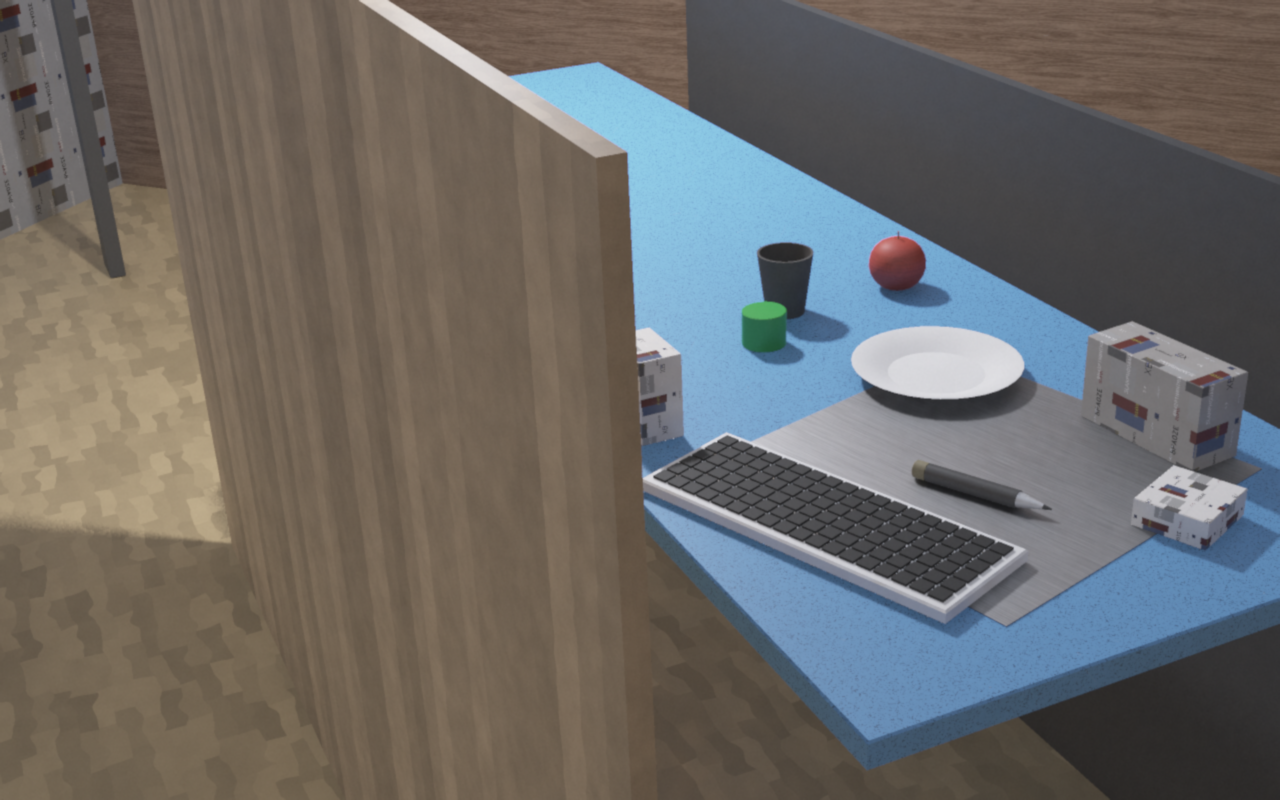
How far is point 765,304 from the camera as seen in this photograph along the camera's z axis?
73.48 inches

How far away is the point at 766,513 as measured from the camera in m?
1.49

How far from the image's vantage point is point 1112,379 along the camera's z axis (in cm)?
161.5

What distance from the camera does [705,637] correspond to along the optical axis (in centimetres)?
281.8

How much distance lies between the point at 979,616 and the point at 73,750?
1.79 meters

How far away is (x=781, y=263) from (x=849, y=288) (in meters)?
0.16

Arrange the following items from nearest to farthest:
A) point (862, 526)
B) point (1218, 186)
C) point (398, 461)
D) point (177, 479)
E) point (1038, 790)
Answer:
point (862, 526) < point (398, 461) < point (1218, 186) < point (1038, 790) < point (177, 479)

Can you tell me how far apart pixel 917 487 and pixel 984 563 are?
0.561 ft

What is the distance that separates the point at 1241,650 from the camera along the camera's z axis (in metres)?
2.05

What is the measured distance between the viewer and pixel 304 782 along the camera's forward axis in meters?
2.51

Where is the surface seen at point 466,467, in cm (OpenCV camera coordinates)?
(-14.6, 5.7, 132.9)

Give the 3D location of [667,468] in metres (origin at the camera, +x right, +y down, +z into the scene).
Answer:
(0.027, 0.068, 1.571)

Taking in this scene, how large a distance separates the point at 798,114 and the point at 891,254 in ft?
2.97

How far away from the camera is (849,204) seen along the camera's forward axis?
7.515ft

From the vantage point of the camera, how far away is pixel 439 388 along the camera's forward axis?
53.26 inches

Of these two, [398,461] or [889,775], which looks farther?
[889,775]

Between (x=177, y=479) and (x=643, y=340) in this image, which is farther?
(x=177, y=479)
